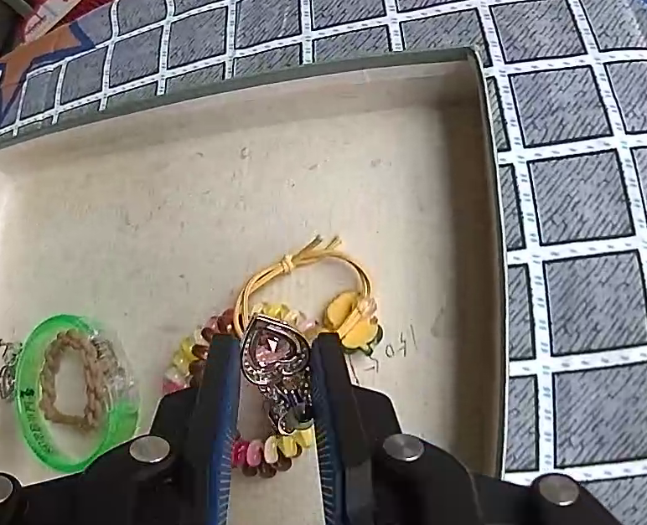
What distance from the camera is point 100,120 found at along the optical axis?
0.23 metres

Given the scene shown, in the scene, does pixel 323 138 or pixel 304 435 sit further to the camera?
pixel 323 138

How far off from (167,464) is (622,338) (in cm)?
15.2

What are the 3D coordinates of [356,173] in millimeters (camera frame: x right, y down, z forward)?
(13, -35, 205)

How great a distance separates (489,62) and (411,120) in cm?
4.4

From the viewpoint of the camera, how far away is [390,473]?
77mm

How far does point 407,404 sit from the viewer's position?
0.17m

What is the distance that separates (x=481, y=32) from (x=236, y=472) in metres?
0.21

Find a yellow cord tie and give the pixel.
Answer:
(327, 273)

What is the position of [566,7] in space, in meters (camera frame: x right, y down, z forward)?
(0.112, -0.110, 0.191)

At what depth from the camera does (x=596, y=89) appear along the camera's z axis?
18.0cm

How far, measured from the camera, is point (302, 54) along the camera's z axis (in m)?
0.23

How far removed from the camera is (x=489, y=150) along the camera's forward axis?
16.0 cm

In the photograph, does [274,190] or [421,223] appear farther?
[274,190]

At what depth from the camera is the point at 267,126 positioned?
0.23 meters

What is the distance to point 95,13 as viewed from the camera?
0.29 m

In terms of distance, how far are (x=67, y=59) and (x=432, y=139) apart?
0.25 metres

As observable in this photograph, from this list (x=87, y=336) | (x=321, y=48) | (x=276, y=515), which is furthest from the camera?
(x=321, y=48)

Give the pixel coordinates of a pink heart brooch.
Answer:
(272,349)
